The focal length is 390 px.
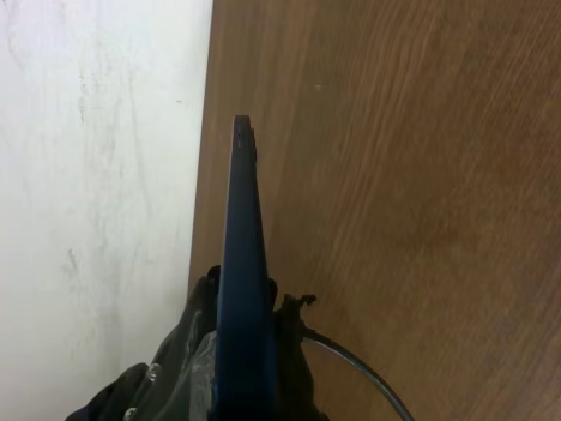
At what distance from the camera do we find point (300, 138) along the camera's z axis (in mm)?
378

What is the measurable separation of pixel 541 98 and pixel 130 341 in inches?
23.18

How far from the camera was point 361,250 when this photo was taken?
35.6 centimetres

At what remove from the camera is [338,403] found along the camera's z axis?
0.218 ft

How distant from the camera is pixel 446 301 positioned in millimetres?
309

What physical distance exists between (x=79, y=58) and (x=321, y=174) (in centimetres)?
25.6

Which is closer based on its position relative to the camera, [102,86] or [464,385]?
[464,385]

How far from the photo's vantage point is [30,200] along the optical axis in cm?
38.5

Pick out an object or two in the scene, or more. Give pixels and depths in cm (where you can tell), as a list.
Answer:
- white wall [38,176]: 38.0 cm
- phone [243,224]

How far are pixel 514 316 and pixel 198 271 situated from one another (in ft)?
1.377

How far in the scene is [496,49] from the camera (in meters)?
0.248

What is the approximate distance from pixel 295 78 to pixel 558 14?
0.198m

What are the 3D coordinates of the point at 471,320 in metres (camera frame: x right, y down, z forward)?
(0.141, 0.082, 0.298)

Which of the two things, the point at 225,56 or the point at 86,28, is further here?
the point at 225,56

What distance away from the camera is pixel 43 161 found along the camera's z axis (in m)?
0.377

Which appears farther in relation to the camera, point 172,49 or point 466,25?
point 172,49

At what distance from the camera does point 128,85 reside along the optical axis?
0.402m

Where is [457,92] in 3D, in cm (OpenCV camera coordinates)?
(11.8, -7.9, 26.9)
